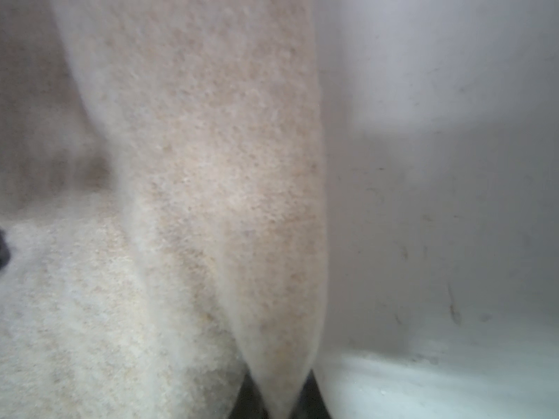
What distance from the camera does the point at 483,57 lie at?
0.293 feet

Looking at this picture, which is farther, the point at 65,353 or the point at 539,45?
the point at 65,353

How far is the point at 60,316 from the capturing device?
106mm

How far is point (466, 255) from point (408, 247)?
0.021 metres

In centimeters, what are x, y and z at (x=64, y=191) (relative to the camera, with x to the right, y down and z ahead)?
(-9.3, -0.7, 9.8)

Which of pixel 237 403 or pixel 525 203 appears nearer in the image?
pixel 237 403

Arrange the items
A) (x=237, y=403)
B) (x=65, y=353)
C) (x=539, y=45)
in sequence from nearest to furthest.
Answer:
(x=237, y=403) → (x=539, y=45) → (x=65, y=353)

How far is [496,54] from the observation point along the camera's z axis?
0.088 meters

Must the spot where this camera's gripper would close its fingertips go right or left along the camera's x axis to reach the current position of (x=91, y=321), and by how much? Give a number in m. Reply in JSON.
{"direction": "left", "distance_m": 0.083}

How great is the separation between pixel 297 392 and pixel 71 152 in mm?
119

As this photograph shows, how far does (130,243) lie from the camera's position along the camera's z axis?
0.313 ft

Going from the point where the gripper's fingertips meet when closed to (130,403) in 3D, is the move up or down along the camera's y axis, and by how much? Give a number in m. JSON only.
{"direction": "down", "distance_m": 0.032}

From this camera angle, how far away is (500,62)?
88mm

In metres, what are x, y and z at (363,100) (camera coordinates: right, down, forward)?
(0.034, -0.042, 0.098)

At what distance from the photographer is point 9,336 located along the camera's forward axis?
0.358 feet

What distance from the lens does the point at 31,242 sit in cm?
10.3

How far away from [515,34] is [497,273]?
0.270ft

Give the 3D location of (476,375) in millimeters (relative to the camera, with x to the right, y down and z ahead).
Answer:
(78, 62, 96)

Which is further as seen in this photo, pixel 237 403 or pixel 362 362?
pixel 362 362

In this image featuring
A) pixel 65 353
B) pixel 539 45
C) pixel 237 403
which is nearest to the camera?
pixel 237 403

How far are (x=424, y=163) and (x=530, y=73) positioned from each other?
0.144 ft

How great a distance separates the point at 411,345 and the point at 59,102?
175mm

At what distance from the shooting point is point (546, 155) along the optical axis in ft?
0.285

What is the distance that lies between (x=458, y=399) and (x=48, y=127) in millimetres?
202

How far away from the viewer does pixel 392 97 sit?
3.79 inches

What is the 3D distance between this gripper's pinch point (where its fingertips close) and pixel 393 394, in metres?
0.059

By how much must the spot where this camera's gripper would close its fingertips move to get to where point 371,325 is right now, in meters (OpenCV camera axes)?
(0.042, -0.003, 0.010)
